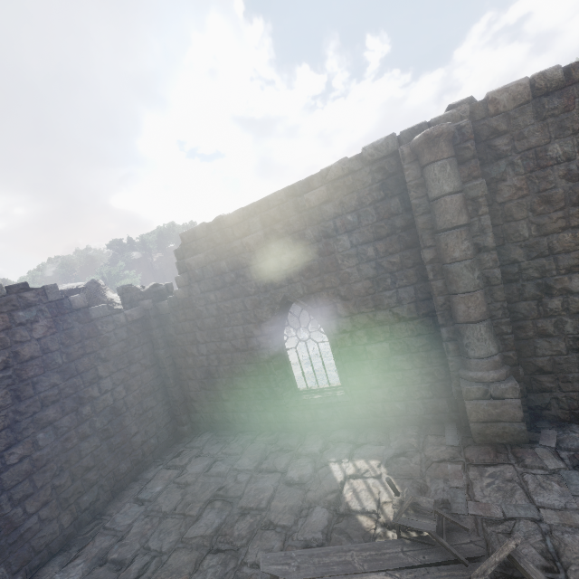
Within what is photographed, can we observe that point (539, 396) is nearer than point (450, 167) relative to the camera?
No

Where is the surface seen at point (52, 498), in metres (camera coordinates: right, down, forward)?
(-5.73, 5.05, 6.98)

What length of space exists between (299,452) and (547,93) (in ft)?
31.2

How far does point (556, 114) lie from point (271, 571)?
8870 mm

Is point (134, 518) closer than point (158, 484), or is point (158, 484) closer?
point (134, 518)

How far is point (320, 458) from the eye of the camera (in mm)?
7453

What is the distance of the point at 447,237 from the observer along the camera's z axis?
5828 mm

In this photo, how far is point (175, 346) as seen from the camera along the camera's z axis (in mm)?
10227

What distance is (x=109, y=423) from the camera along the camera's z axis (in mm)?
8461

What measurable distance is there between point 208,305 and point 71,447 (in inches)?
198

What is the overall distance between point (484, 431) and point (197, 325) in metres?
8.20

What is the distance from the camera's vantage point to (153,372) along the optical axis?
32.9 ft

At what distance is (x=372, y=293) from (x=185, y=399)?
772 cm

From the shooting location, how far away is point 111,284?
5825cm

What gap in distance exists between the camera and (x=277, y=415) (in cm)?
912

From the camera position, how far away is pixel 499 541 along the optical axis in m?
4.43

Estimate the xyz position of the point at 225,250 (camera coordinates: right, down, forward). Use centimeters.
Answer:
(-187, -116, 850)

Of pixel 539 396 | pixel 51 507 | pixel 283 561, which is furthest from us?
pixel 51 507

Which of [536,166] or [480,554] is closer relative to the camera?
[480,554]

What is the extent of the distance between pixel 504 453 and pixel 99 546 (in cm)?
916

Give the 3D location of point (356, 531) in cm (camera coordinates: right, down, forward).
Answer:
(123, 441, 528)

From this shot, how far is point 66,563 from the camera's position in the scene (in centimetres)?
647

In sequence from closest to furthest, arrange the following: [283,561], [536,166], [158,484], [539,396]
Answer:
[283,561], [536,166], [539,396], [158,484]
